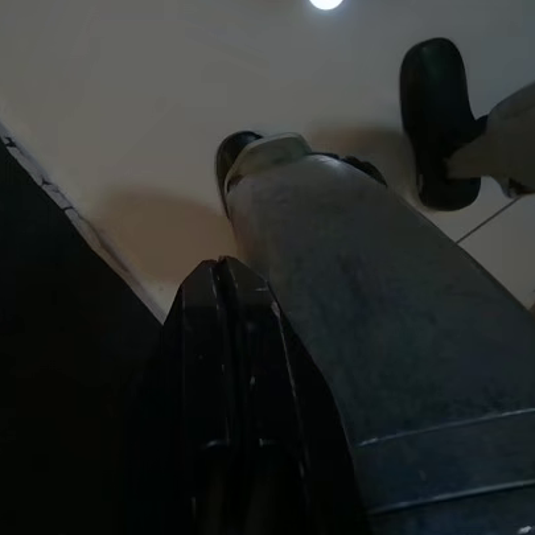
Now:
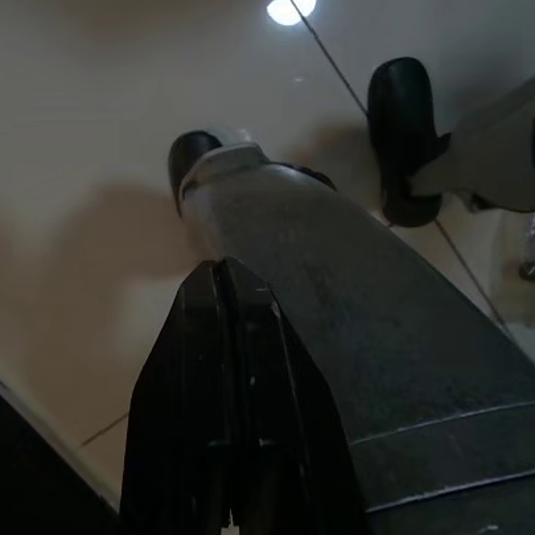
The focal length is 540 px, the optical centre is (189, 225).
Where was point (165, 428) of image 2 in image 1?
on the gripper
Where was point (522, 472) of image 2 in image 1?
on the gripper
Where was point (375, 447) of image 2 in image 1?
on the gripper
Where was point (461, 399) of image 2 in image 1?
on the gripper
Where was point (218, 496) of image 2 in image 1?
on the gripper
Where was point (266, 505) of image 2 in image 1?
on the gripper
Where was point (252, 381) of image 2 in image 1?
on the gripper
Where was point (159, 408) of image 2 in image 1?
on the gripper
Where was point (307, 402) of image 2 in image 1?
on the gripper
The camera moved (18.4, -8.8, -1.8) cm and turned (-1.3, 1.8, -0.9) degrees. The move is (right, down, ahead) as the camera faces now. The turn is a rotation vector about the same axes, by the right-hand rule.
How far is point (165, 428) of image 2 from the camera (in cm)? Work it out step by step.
Same point in image 1: it moves with the camera, so can't triangulate
Depth ≈ 7.2 cm
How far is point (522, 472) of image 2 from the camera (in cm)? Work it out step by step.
Same point in image 1: it moves with the camera, so can't triangulate
Depth ≈ 9.1 cm
